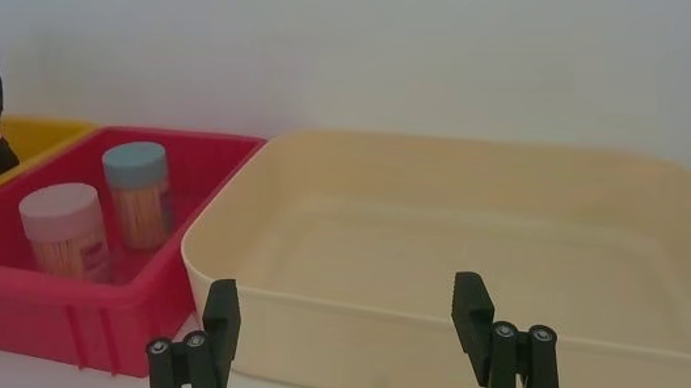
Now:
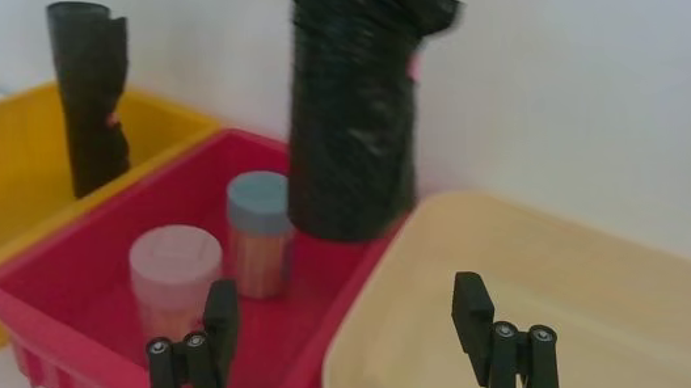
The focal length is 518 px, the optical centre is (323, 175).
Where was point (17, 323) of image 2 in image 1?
out of view
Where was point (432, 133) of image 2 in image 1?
[274, 94]
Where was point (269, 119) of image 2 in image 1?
[142, 115]
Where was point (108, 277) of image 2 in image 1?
[9, 254]
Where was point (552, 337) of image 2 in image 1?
on the gripper
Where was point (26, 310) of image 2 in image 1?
out of view
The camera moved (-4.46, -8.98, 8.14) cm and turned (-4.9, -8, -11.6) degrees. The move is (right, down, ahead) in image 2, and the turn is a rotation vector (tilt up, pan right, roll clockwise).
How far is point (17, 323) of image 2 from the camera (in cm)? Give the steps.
In image 1: out of view, so can't triangulate
Estimated depth ≈ 24.9 cm
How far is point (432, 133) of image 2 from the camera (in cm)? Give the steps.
In image 1: (274, 94)
Lens distortion: small
With the camera's turn undone = (274, 94) rotated by (4.9, 8, 11.6) degrees = (368, 47)
Parallax in y = 47 − 133 = -86 px
Pixels from centre = 47 − 175 = -128 px
Depth = (focal length × move down − pixels from centre × move ahead) / parallax = (518 × (-8.98) − (-128) × 8.14) / (-86) = (-4651.64 − (-1041.92)) / (-86) = -3609.72 / (-86) = 42.0 cm
